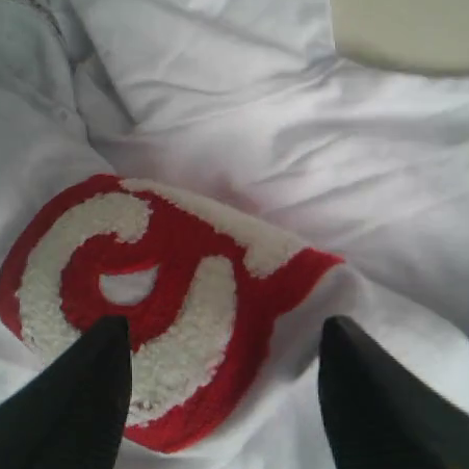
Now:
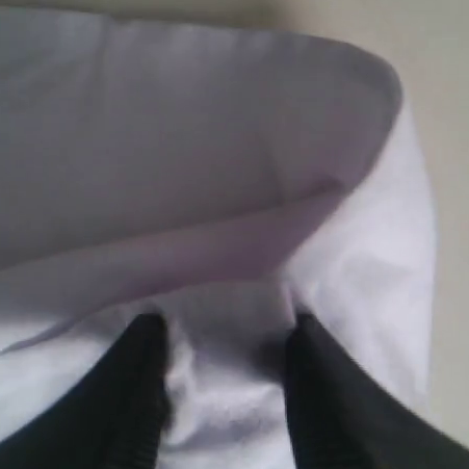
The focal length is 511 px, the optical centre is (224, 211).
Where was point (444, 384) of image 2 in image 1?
out of view
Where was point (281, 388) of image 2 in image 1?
moved
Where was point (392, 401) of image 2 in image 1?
on the gripper
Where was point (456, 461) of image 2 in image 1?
on the gripper
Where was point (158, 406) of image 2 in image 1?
on the gripper
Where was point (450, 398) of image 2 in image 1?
out of view
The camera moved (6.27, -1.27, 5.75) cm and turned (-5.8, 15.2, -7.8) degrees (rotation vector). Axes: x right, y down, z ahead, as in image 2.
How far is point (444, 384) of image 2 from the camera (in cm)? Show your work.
Match in image 1: out of view, so can't triangulate
Depth ~ 15.4 cm
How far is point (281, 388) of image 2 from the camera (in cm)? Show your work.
Match in image 1: it moved, so can't triangulate
Depth ~ 11.8 cm
